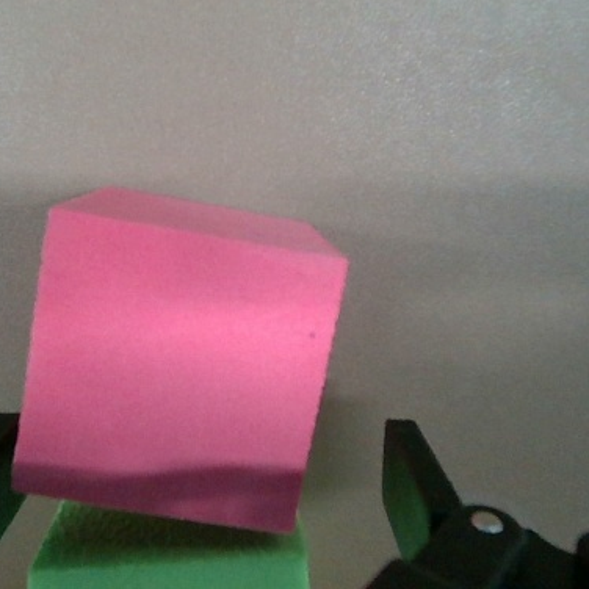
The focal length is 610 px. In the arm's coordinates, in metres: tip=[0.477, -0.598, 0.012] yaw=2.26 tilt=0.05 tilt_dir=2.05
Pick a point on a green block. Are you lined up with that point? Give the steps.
Green block: at (169, 556)
Spot straight below the gripper: (206, 449)
Offset right in the picture ≈ -0.007 m
Offset up in the picture ≈ -0.005 m
Picture right, in the arm's axes = (cos(yaw), sin(yaw)) = (cos(2.26), sin(2.26)) = (-0.636, 0.772)
Picture up, in the arm's axes = (-sin(yaw), cos(yaw)) = (-0.772, -0.636)
Move = offset right × picture right + offset up × picture up = -0.007 × (-0.636, 0.772) + (-0.005) × (-0.772, -0.636) = (0.008, -0.002) m
Target = tip + move = (0.477, -0.598) + (0.008, -0.002) = (0.485, -0.600) m
Distance to move = √(0.008² + (-0.002)²) = 0.008 m
Lined up (within 0.02 m)? 0.008 < 0.02, so yes
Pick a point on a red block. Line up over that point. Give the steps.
Red block: at (179, 368)
Spot straight below the gripper: (206, 449)
Offset right in the picture ≈ -0.003 m
Offset up in the picture ≈ 0.039 m
Picture right, in the arm's axes = (cos(yaw), sin(yaw)) = (cos(2.26), sin(2.26)) = (-0.636, 0.772)
Picture up, in the arm's axes = (-sin(yaw), cos(yaw)) = (-0.772, -0.636)
Move = offset right × picture right + offset up × picture up = -0.003 × (-0.636, 0.772) + 0.039 × (-0.772, -0.636) = (-0.028, -0.027) m
Target = tip + move = (0.477, -0.598) + (-0.028, -0.027) = (0.449, -0.625) m
Distance to move = √((-0.028)² + (-0.027)²) = 0.039 m
Already lined up (within 0.02 m)? 0.039 ≥ 0.02, so no
